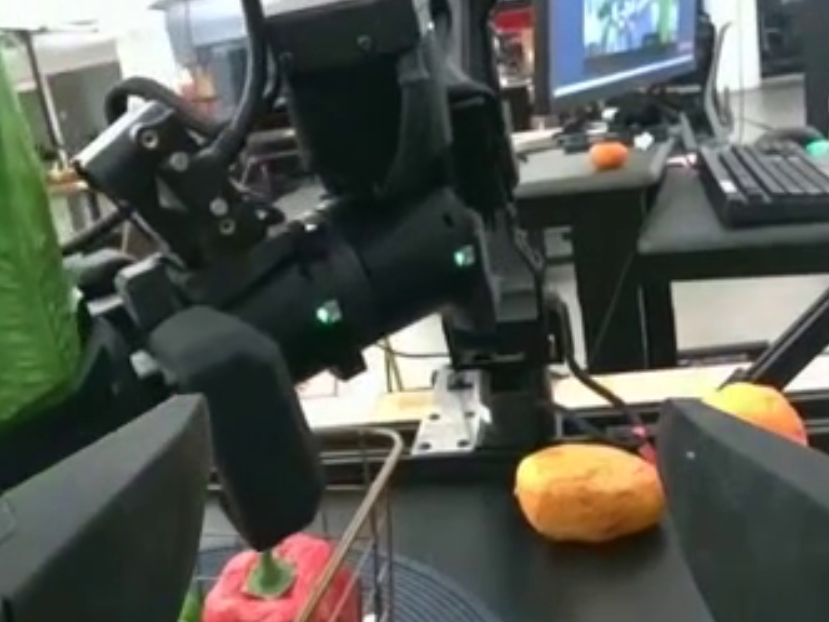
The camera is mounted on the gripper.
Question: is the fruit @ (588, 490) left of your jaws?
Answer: no

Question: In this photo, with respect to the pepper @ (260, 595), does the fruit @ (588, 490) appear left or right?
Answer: right

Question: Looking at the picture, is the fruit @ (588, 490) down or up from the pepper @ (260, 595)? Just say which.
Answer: up

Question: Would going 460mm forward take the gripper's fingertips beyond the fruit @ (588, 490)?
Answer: yes

